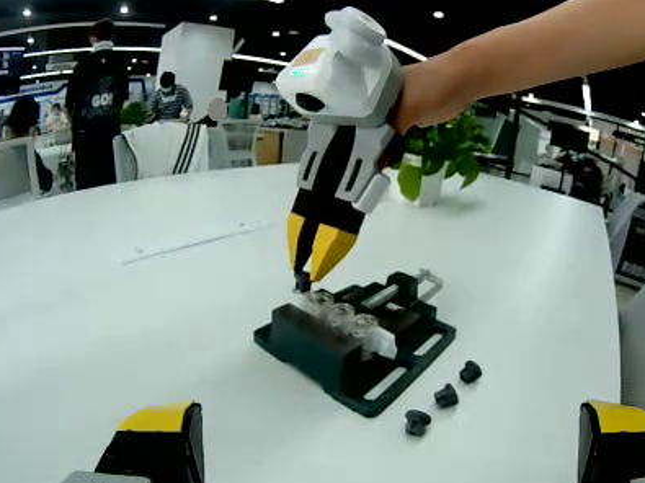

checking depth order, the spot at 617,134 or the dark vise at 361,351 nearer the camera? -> The dark vise at 361,351.
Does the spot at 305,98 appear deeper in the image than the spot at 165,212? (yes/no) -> No.
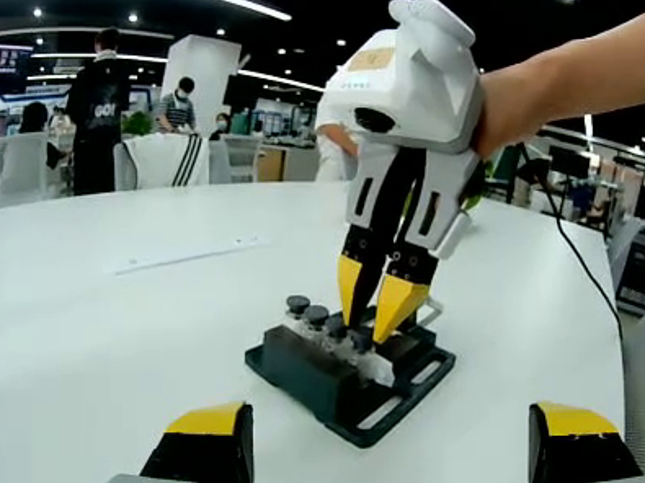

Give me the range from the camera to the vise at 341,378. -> Roughly 21.8 cm.
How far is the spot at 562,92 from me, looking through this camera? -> Roughly 17.6 cm.
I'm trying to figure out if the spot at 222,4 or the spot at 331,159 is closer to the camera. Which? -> The spot at 331,159.
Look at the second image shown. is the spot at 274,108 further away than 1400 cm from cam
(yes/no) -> No.
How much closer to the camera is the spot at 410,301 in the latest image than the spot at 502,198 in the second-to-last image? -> 92.4 cm.
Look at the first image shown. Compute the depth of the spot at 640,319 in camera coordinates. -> Roughly 29.8 cm.
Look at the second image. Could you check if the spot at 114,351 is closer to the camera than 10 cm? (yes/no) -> No.
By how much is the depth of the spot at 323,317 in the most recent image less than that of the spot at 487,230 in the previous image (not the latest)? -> 44.9 cm.
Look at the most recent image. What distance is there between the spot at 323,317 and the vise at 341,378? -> Roughly 5.3 cm.
